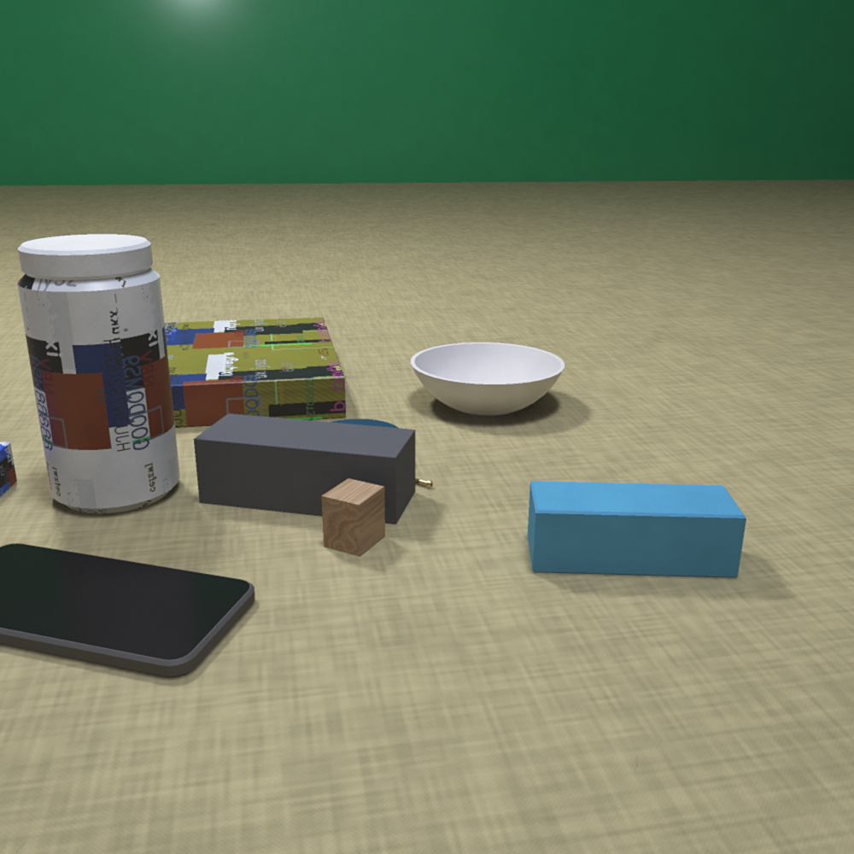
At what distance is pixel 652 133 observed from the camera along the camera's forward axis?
3.02 m

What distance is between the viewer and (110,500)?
1.549 ft

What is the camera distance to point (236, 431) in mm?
491

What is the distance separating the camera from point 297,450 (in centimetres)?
46.7

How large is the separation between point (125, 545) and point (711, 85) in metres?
3.09

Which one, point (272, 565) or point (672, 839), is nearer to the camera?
point (672, 839)

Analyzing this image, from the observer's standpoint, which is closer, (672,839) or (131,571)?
(672,839)

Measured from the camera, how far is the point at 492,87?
2862mm

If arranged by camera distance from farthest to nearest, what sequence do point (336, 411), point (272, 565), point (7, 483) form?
point (336, 411) > point (7, 483) > point (272, 565)

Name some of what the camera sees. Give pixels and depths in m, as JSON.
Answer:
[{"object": "bowl", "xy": [488, 371], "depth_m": 0.704}, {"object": "phone", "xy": [115, 609], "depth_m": 0.372}]

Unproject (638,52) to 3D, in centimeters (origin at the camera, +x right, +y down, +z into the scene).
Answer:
(72.8, -128.9, 291.6)

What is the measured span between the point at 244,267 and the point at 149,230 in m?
0.51

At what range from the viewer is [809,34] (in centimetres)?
300.9

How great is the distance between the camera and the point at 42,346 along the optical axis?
1.459ft

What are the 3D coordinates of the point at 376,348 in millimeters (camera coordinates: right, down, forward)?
(-50, -77, 828)

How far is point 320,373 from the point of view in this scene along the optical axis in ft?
2.07

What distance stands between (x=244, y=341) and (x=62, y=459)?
0.897 ft

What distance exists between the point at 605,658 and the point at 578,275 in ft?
3.06
